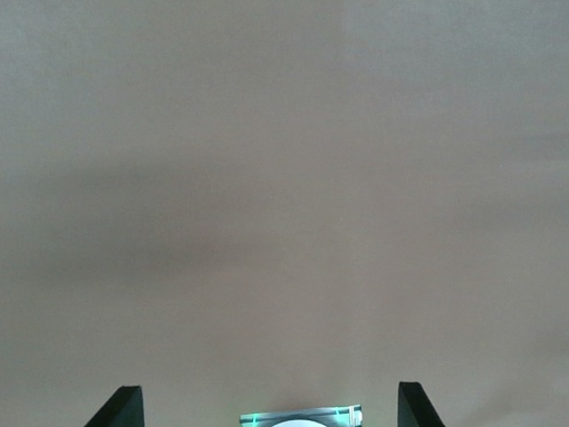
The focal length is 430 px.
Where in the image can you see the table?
(x=263, y=224)
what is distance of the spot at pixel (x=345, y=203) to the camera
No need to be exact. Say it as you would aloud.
Fifty-six centimetres
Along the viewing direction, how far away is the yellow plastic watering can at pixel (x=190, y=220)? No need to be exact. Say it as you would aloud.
Not in this picture
